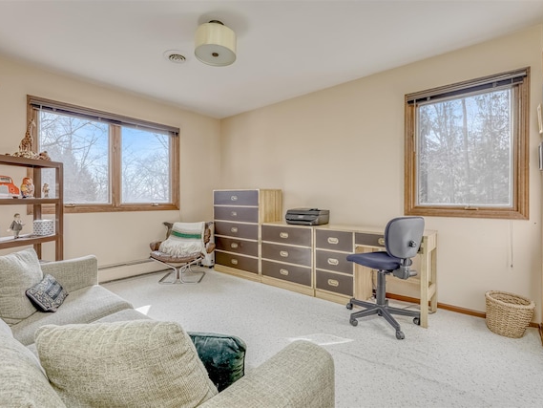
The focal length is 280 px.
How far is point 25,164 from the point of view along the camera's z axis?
101 inches

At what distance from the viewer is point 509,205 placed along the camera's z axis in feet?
8.42

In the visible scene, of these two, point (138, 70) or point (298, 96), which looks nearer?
point (138, 70)

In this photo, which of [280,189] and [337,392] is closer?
[337,392]

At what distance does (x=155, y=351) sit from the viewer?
67 centimetres

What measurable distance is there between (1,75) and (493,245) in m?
5.05

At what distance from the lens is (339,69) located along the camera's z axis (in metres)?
3.11

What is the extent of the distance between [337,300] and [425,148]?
1.87 m

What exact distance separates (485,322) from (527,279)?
1.67ft

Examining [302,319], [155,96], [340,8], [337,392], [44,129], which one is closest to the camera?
[337,392]

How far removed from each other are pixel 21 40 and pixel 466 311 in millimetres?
4823

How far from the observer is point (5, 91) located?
2761 mm

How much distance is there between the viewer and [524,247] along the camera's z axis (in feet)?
8.11

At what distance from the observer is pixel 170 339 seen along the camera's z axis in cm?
69

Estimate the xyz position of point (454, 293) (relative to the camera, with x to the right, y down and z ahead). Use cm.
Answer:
(179, 88, 279)

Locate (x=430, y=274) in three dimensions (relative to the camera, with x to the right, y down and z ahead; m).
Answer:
(1.61, 0.72, 2.87)

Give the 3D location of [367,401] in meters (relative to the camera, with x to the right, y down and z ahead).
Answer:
(0.54, 1.11, 1.58)

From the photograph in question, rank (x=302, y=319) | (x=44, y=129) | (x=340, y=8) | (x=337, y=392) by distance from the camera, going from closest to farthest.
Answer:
(x=337, y=392), (x=340, y=8), (x=302, y=319), (x=44, y=129)

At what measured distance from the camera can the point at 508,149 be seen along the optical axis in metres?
2.59

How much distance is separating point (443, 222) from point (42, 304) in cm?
338

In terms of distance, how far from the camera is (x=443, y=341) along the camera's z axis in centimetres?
223

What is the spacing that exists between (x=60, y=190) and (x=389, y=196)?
3.50 m

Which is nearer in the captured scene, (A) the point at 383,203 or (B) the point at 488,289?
(B) the point at 488,289
